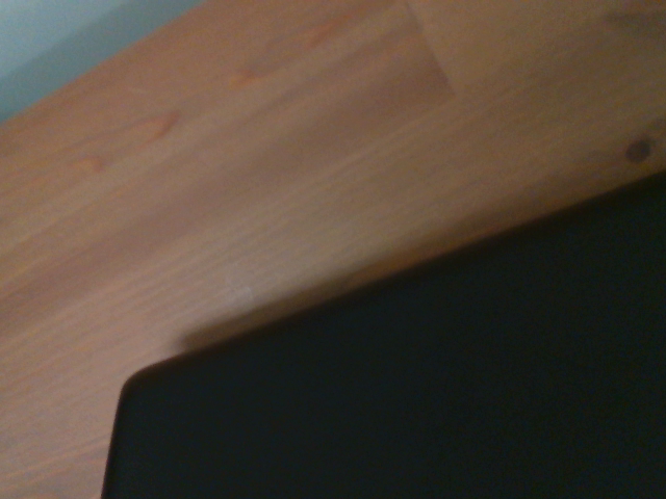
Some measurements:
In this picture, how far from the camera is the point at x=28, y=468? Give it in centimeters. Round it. 32
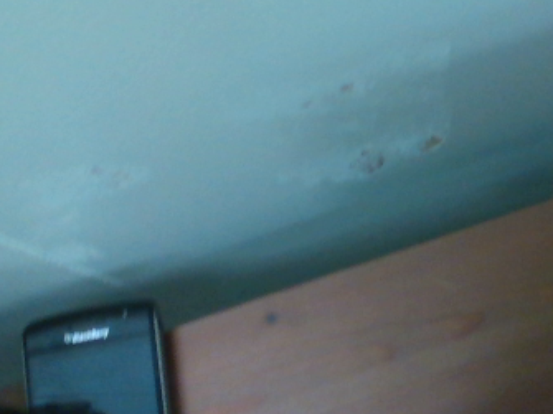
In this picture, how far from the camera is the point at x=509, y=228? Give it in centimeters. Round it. 45
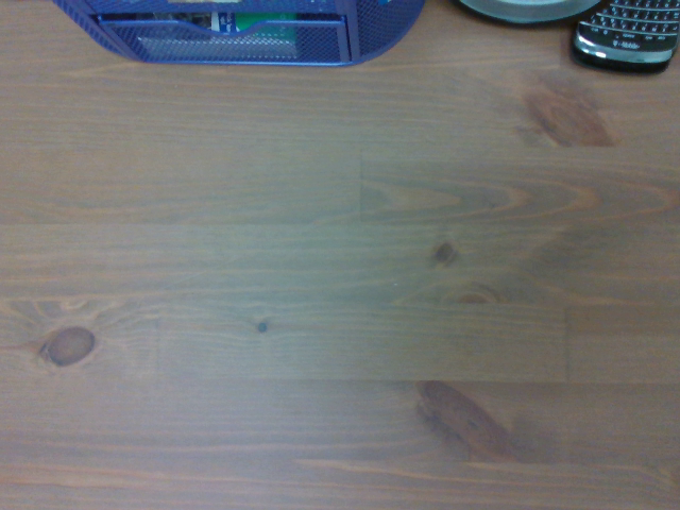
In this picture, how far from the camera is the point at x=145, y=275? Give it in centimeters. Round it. 43
